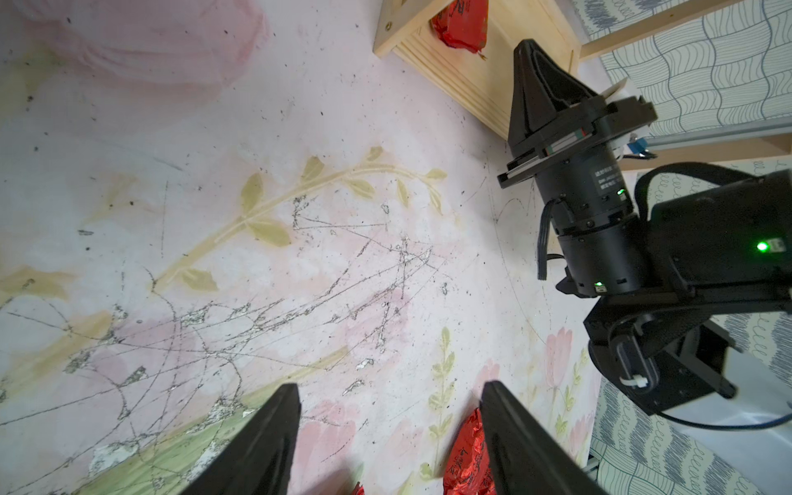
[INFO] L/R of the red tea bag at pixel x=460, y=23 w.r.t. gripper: right
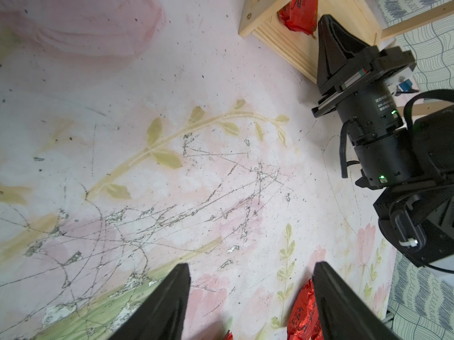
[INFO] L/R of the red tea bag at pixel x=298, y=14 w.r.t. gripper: right
